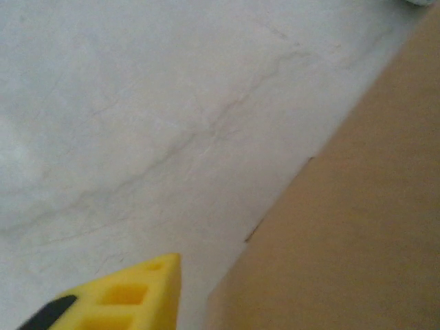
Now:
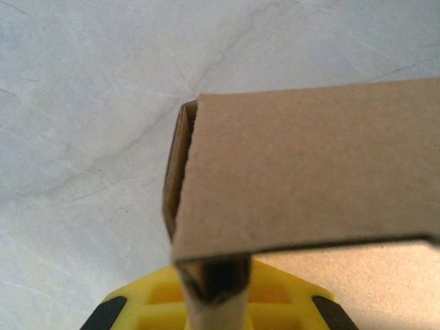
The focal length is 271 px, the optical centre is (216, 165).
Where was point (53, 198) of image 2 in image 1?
[15, 239]
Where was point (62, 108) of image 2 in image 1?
[40, 123]
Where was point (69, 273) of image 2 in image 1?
out of view
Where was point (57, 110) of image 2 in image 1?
[32, 124]
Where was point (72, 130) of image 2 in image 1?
[53, 153]
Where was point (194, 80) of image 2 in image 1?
[214, 116]
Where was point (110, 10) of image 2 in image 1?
[118, 18]
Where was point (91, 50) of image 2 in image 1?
[88, 59]
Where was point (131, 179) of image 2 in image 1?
[130, 220]
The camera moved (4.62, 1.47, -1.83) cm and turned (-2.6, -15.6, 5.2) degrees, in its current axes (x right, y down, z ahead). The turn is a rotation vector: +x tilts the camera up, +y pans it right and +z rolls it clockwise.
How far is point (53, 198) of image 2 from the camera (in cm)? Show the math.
Match in image 1: (15, 239)
Lens distortion: small
With the camera's turn undone = (15, 239) rotated by (2.6, 15.6, -5.2) degrees = (119, 229)
Disparity in x = 119 − 53 = 66 px
Pixels from centre = 119 − 216 = -97 px
Depth = (focal length × move right − pixels from centre × move ahead) ÷ disparity = (271 × 4.62 − (-97) × (-1.83)) ÷ 66 = (1252.02 − 177.51) ÷ 66 = 1074.51 ÷ 66 = 16.3 cm
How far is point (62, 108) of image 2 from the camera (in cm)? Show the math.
Match in image 1: (40, 123)
Lens distortion: small
With the camera's turn undone = (40, 123) rotated by (2.6, 15.6, -5.2) degrees = (127, 127)
Disparity in x = 127 − 62 = 65 px
Pixels from centre = 127 − 216 = -89 px
Depth = (focal length × move right − pixels from centre × move ahead) ÷ disparity = (271 × 4.62 − (-89) × (-1.83)) ÷ 65 = (1252.02 − 162.87) ÷ 65 = 1089.15 ÷ 65 = 16.8 cm
